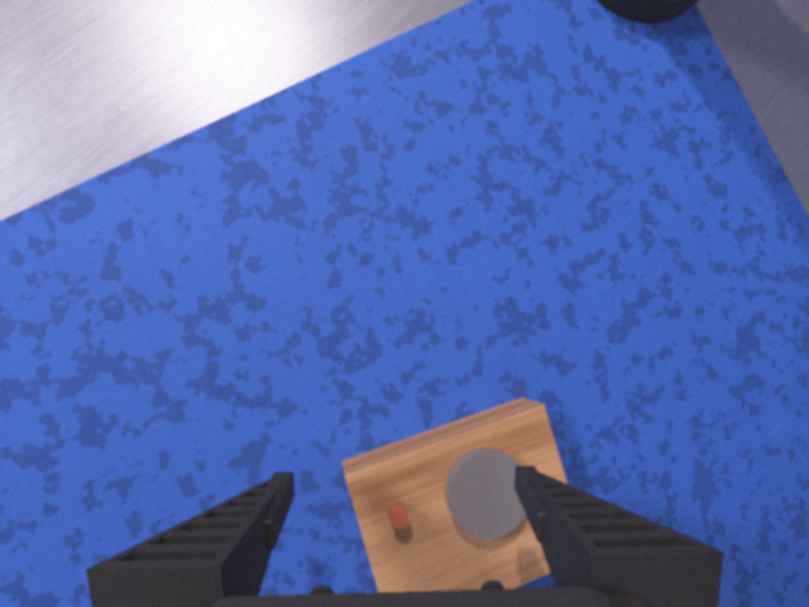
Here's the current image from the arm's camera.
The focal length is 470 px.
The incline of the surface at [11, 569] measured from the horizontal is 0 deg.
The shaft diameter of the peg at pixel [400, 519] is 0.7 cm.
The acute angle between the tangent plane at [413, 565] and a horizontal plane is 0 deg.
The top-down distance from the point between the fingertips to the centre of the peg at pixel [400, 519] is 2.3 cm.
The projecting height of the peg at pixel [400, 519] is 0.9 cm.
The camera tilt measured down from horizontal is 79 deg.
